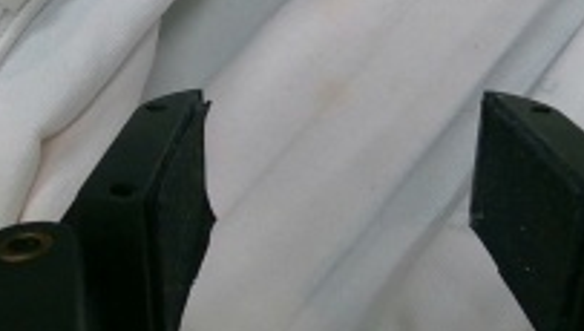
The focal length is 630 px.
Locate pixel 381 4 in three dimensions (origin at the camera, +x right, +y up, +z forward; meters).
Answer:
(0.029, 0.053, 0.202)

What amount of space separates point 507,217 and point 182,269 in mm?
51

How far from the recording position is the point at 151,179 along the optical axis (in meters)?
0.082

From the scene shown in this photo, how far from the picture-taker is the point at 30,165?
156mm

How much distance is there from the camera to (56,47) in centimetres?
16.4

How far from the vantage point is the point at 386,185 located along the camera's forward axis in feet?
0.605

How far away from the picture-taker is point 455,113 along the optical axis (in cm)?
18.7

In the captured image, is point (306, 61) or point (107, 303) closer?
point (107, 303)

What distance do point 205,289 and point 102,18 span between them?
0.082m

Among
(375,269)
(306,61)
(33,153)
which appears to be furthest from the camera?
(306,61)

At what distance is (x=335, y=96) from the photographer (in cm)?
19.5

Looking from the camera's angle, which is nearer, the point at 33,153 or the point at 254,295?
the point at 33,153

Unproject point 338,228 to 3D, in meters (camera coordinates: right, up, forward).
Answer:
(0.013, -0.018, 0.183)

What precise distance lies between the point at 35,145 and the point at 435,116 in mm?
112

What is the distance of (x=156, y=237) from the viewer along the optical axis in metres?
0.079

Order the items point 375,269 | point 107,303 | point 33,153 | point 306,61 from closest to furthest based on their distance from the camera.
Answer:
point 107,303 → point 33,153 → point 375,269 → point 306,61

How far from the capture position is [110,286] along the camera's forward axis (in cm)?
7.9

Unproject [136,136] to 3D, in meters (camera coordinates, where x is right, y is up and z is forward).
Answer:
(-0.023, 0.004, 0.095)

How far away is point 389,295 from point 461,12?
3.84 inches

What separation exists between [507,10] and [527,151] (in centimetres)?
11.8

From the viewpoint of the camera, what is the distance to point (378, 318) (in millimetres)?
147

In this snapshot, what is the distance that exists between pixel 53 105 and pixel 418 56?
10.8cm

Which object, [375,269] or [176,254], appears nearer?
[176,254]
